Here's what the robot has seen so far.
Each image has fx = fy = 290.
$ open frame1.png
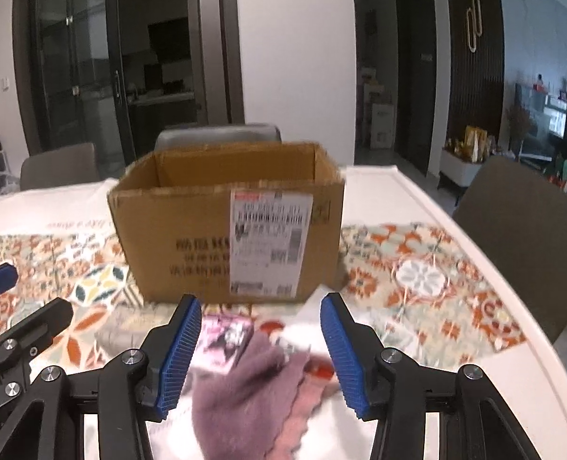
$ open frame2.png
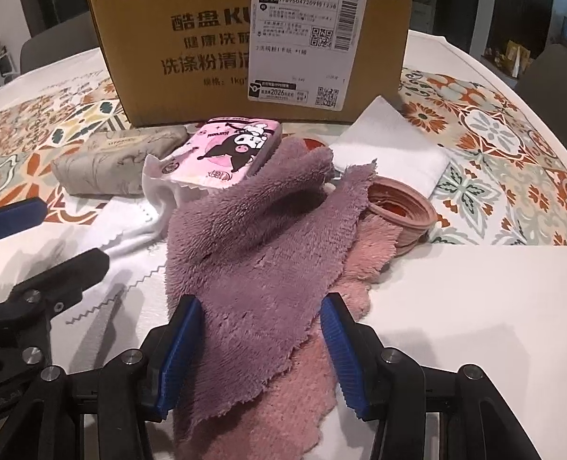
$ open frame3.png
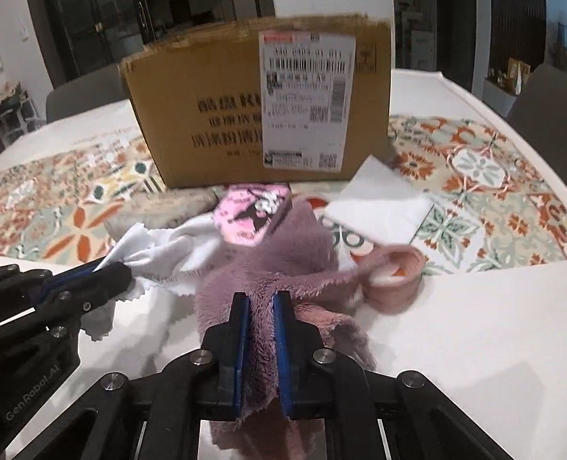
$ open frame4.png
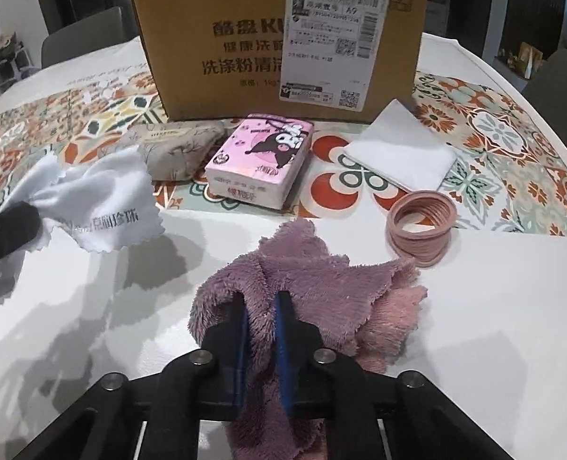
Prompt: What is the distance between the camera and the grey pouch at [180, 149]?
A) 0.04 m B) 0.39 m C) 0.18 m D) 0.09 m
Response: C)

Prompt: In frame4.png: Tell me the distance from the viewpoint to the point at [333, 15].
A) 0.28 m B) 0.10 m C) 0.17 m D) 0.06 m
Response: C)

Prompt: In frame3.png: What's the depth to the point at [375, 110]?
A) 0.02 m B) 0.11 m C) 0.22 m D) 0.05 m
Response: C)

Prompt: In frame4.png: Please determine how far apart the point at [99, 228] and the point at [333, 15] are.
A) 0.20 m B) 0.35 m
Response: A)

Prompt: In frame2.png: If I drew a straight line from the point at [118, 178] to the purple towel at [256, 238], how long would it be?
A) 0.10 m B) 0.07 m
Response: A)

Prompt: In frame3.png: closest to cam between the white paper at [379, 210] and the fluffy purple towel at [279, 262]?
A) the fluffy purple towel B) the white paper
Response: A)

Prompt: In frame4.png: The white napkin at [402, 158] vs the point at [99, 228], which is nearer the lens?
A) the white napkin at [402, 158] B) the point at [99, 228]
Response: B)

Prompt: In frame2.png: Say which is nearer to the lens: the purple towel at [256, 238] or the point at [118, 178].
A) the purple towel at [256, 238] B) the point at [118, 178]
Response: A)

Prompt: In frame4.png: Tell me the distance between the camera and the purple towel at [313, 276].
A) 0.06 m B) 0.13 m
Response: B)

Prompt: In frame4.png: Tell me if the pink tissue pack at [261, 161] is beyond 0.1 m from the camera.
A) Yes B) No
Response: A)

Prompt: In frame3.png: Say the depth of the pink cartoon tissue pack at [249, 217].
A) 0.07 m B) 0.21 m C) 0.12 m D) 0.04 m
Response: B)

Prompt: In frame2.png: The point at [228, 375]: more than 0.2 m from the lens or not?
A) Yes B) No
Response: B)

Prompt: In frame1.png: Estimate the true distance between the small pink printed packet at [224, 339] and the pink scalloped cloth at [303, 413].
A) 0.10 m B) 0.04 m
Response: A)

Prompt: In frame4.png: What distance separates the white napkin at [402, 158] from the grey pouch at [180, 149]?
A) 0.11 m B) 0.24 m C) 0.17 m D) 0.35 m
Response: C)

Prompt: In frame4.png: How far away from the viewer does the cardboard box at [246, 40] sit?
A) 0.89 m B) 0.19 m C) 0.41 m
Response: B)

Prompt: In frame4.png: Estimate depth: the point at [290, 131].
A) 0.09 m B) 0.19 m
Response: B)

